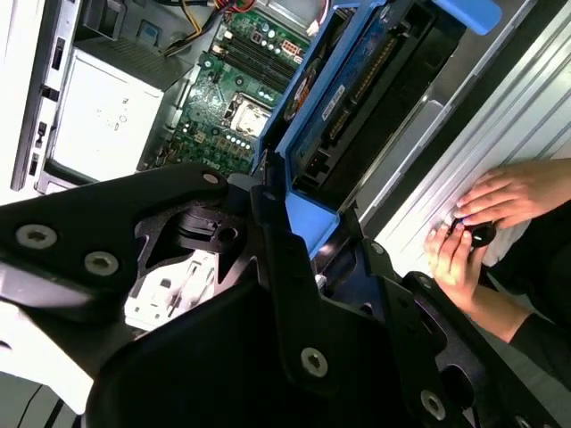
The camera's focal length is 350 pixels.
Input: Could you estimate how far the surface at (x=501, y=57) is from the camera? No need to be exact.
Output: Approximately 30 centimeters.
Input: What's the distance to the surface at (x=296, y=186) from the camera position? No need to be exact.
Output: It's 14 centimeters away.
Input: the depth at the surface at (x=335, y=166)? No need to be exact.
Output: Somewhere near 14 centimeters.
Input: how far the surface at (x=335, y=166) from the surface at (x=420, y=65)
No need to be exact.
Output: Approximately 5 centimeters.
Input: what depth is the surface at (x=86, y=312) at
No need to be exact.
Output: Somewhere near 6 centimeters.
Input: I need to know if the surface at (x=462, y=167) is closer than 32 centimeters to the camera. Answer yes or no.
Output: No
